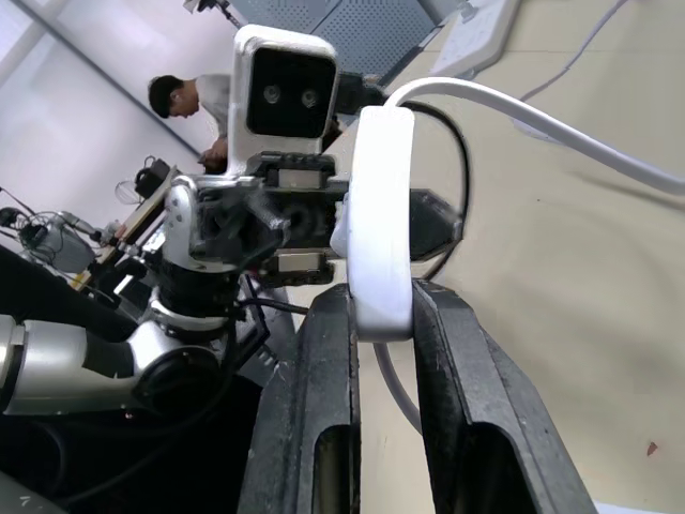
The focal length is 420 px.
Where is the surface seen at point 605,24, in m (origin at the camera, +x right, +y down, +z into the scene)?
(0.233, -0.202, 0.363)

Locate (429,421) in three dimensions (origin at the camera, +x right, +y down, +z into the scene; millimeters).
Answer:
(16, 28, 72)

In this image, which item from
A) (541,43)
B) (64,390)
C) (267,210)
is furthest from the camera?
(541,43)

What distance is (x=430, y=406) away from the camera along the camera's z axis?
0.072m

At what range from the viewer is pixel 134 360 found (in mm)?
331

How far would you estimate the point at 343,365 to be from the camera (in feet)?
0.220

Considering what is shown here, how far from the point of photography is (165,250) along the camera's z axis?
295 millimetres

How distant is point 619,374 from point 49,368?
13.76 inches

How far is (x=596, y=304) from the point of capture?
0.750 ft

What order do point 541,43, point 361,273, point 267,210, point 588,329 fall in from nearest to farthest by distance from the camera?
point 361,273 → point 267,210 → point 588,329 → point 541,43

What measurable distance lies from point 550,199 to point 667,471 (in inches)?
7.13

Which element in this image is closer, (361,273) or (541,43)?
(361,273)

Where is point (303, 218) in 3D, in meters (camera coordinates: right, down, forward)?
(-0.016, -0.018, 0.206)

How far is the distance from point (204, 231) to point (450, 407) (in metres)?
0.169

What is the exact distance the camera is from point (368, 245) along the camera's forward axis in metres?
0.091

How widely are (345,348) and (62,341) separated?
12.47 inches

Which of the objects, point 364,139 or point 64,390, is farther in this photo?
point 64,390

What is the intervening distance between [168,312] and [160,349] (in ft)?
0.100

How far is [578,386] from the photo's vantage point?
0.211 meters

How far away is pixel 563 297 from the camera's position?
245 mm

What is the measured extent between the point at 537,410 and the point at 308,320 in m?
0.040

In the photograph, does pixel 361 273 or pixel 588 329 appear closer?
pixel 361 273

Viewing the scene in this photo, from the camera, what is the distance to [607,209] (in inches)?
10.19
